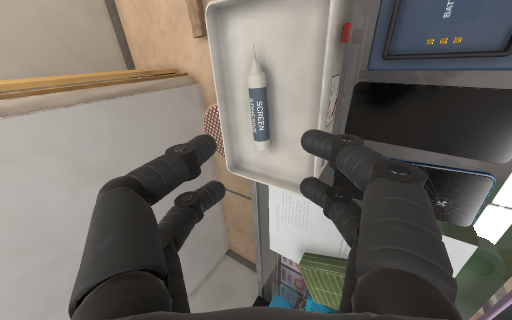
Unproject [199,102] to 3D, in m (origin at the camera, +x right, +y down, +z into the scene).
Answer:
(-0.458, -0.466, 1.563)

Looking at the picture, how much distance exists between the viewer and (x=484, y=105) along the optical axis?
0.604 ft

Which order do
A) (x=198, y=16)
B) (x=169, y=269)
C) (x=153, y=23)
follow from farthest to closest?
1. (x=153, y=23)
2. (x=198, y=16)
3. (x=169, y=269)

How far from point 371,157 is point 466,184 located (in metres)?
0.224

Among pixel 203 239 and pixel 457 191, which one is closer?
pixel 457 191

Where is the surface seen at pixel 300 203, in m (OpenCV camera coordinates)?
(0.084, 0.083, 0.366)

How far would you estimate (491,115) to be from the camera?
184mm

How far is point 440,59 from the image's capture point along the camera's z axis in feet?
0.509

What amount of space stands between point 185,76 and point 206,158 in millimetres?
1602

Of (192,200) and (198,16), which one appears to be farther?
(198,16)

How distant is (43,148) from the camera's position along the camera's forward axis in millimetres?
884

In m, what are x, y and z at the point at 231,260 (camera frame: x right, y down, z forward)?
(-0.298, 1.223, 2.346)

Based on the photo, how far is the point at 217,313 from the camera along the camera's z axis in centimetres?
3.6

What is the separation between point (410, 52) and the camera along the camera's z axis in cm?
16.3

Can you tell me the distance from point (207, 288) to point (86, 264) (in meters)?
2.487

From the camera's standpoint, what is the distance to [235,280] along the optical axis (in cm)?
213.4

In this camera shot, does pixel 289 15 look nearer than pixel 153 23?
Yes

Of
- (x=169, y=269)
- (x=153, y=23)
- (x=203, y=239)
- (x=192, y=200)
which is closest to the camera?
(x=169, y=269)

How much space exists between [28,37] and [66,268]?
1.574 m

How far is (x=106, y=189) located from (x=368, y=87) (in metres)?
0.264

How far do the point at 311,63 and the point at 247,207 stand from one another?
1802 millimetres

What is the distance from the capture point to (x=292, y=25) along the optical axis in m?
0.175

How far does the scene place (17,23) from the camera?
1292 millimetres
